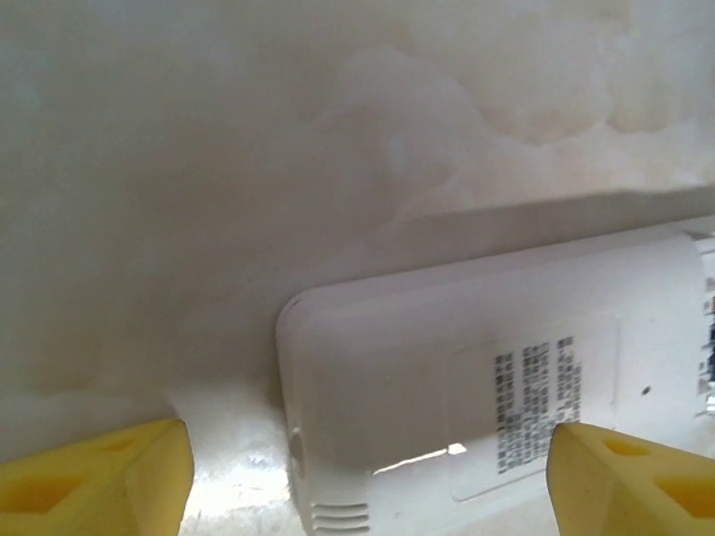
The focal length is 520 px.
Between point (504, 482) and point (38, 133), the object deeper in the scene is point (504, 482).
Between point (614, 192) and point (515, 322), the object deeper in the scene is point (614, 192).
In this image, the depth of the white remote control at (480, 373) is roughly 0.096 m.
